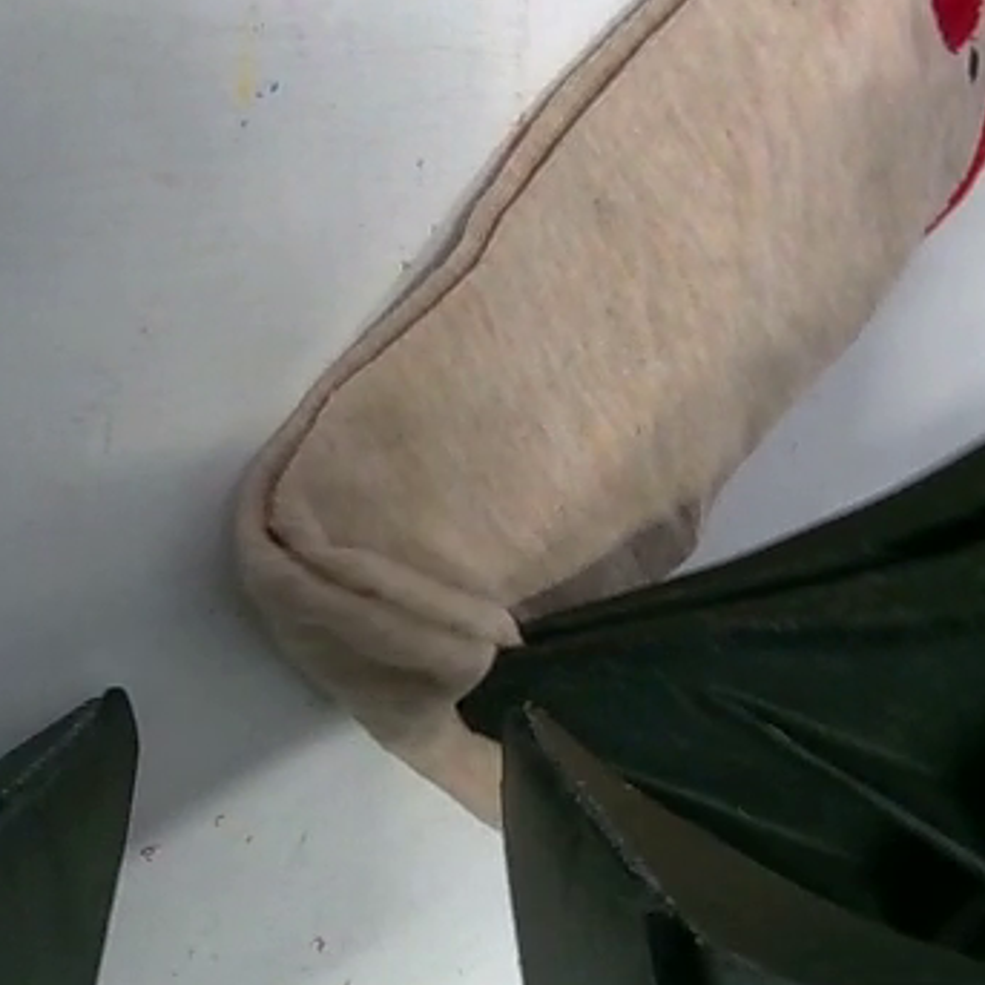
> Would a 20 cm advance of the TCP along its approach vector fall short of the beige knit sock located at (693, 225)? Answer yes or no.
No
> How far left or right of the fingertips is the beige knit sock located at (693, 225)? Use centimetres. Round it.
6 right
